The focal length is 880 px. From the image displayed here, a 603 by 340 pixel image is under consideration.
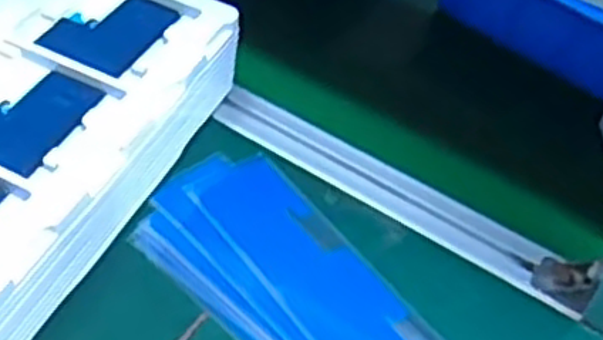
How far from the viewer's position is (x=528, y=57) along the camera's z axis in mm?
729

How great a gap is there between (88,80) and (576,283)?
1.072 feet

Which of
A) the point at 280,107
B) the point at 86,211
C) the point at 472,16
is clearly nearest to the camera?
the point at 86,211

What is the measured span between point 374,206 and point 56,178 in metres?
0.220

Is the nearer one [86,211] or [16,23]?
[86,211]

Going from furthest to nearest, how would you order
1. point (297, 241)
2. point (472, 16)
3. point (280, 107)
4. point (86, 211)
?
point (472, 16) > point (280, 107) > point (297, 241) > point (86, 211)

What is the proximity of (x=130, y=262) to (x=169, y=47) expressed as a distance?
0.481 ft

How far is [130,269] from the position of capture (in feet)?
1.759

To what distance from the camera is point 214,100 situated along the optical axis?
638 millimetres

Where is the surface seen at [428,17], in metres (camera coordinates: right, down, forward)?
(0.107, -0.131, 0.770)

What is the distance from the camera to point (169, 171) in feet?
1.953

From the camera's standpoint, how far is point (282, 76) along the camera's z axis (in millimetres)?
671

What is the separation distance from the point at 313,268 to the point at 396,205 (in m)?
0.085

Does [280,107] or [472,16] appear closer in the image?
[280,107]

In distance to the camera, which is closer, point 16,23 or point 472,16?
point 16,23

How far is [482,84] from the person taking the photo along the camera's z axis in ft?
2.532

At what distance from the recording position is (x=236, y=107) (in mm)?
648

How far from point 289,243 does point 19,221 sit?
0.174 meters

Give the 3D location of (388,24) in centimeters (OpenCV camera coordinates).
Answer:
(7.6, -12.9, 79.4)

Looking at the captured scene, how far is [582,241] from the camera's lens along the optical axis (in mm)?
611

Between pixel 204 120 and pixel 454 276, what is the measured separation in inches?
7.78

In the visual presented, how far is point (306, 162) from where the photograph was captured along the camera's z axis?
0.620 metres

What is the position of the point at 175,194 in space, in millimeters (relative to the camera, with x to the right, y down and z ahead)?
(-83, 16, 579)
